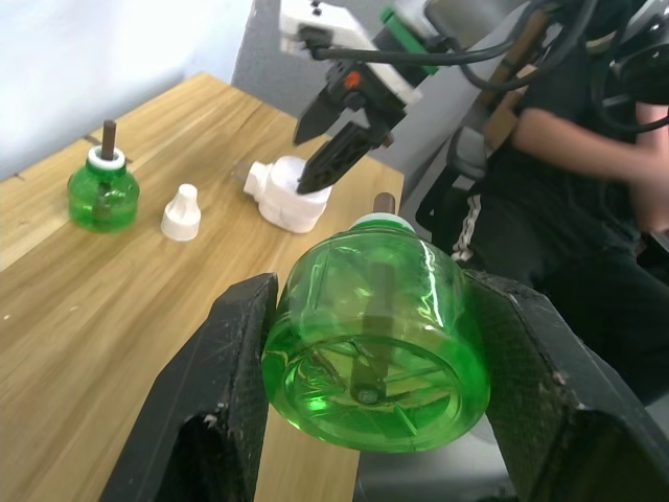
- range to point 554,190: 93.8cm
- range to the green liquid bottle seen at 375,335: 7.1cm
- range to point 251,269: 31.0cm
- range to point 248,374: 6.7cm
- range to point 477,362: 7.5cm
- range to point 155,341: 24.2cm
- point 299,394 or point 323,122 nearer camera: Point 299,394
- point 248,374 → the green liquid bottle seen at 375,335 length: 2.2cm
